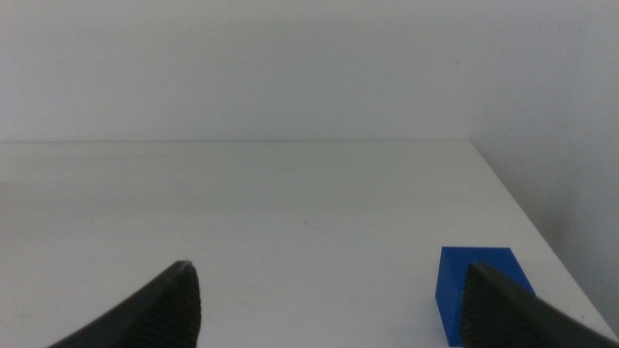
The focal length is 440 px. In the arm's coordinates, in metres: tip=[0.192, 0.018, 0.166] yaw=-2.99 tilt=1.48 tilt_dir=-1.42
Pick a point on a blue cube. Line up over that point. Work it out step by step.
Blue cube: at (453, 280)
Spot straight below the gripper: below the image
Error right in the image ≈ 0.093 m
Error up in the image ≈ 0.148 m
Image right, in the arm's axes = (cos(yaw), sin(yaw)) = (cos(-2.99), sin(-2.99)) = (-0.989, -0.151)
Image up, in the arm's axes = (-sin(yaw), cos(yaw)) = (0.151, -0.989)
Move = error right × image right + error up × image up = 0.093 × (-0.989, -0.151) + 0.148 × (0.151, -0.989) = (-0.070, -0.160) m
Target = tip + move = (0.192, 0.018) + (-0.070, -0.160) = (0.122, -0.142) m
Length of the move = √((-0.070)² + (-0.160)²) = 0.175 m
Lined up to begin with (within 0.02 m)? 0.175 ≥ 0.02, so no
